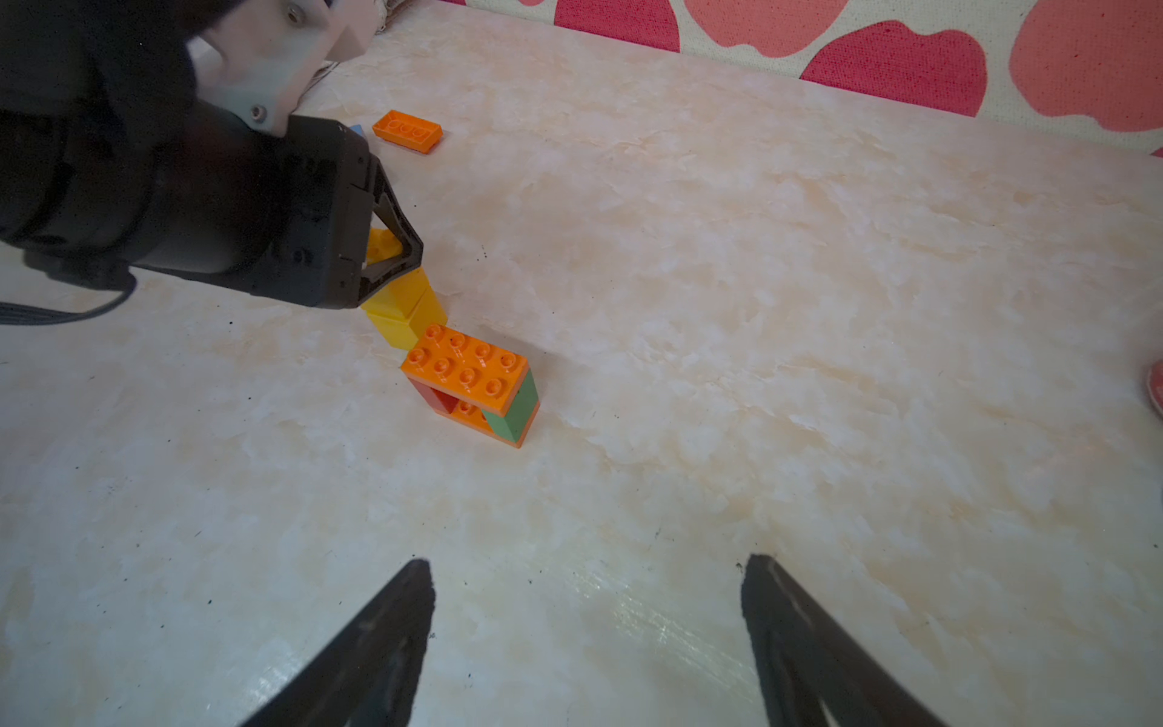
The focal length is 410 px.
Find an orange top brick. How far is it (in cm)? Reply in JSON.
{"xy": [470, 369], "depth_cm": 21.8}
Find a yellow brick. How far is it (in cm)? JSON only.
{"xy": [401, 331], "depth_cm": 25.1}
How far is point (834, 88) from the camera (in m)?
0.457
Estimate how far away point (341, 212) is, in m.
0.148
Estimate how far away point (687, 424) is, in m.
0.265
